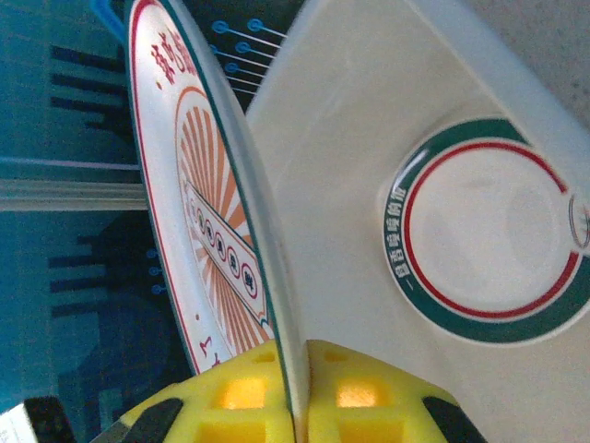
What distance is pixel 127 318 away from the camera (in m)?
0.644

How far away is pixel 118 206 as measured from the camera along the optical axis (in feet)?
2.305

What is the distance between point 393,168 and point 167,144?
0.227 meters

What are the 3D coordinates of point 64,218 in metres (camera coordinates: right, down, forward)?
(-0.423, -0.013, 0.651)

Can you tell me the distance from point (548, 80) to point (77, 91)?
1.722ft

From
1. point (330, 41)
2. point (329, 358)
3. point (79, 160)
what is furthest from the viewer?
point (79, 160)

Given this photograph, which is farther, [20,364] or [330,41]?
[20,364]

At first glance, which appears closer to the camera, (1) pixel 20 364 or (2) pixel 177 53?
(2) pixel 177 53

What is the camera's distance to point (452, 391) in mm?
331

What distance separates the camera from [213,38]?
1.467ft

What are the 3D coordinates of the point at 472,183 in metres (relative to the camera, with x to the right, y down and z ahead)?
(0.145, -0.034, 0.295)

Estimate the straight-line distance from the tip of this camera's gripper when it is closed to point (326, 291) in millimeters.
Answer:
223

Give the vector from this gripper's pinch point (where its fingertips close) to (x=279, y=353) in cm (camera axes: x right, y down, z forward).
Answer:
(-0.4, -1.1, -2.7)

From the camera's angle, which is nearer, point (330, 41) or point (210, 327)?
point (210, 327)

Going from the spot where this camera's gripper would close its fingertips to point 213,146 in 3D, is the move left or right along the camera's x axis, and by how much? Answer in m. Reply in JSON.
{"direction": "left", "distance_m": 0.030}

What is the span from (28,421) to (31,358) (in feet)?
1.345

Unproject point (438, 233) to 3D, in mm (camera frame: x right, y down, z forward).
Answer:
(129, 8, 326)

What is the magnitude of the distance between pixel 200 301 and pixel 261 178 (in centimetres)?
13.8

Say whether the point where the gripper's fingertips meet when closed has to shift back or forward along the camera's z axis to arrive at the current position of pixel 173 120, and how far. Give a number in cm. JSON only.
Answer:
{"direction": "forward", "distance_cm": 5.3}

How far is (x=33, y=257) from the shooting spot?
60.3cm

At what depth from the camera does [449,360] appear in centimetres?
33.2

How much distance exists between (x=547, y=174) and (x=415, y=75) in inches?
4.70

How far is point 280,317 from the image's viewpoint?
6.4 cm

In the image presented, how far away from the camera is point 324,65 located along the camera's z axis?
0.727 ft

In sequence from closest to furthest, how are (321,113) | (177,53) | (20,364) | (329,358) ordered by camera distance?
(329,358) → (177,53) → (321,113) → (20,364)

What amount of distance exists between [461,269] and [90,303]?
0.597m

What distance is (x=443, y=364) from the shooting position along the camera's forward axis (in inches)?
13.25
